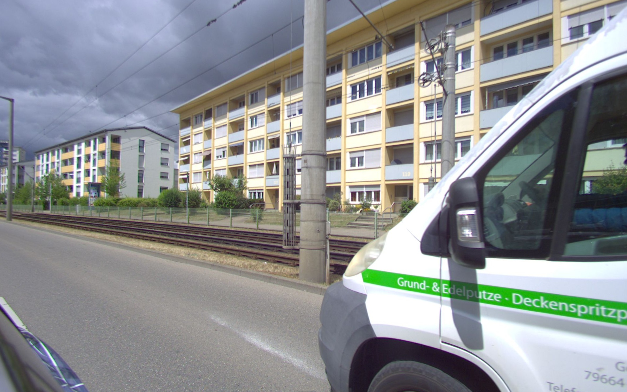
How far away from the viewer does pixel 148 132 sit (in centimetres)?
6084

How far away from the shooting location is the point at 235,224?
2250 centimetres

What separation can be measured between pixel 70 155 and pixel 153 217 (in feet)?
163

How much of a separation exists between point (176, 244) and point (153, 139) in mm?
56418

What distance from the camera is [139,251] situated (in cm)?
916

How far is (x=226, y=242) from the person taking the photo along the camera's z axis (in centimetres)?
1282

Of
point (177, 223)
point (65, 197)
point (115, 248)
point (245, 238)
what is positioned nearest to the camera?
point (115, 248)

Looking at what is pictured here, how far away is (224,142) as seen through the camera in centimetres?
3958

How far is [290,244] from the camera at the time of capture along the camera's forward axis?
491 inches

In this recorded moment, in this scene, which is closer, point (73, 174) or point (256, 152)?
point (256, 152)

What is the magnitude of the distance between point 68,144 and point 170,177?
2393 centimetres

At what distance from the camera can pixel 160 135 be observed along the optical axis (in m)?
62.7

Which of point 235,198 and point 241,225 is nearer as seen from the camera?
point 241,225

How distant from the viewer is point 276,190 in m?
34.1

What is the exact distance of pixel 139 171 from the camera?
59653mm

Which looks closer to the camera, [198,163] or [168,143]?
[198,163]

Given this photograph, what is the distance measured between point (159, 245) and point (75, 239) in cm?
360

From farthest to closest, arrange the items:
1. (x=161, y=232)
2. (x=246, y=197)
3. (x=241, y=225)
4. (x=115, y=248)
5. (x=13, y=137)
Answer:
(x=246, y=197) > (x=13, y=137) > (x=241, y=225) > (x=161, y=232) > (x=115, y=248)

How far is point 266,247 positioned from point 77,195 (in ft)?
223

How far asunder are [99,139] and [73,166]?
43.1 ft

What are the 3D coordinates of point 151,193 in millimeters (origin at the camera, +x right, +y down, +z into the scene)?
(-29519, -287, 61245)

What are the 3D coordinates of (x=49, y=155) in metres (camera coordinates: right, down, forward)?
(-60.92, -8.97, 76.53)

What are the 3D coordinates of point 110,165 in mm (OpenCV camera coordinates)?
(-33908, -4860, 55708)
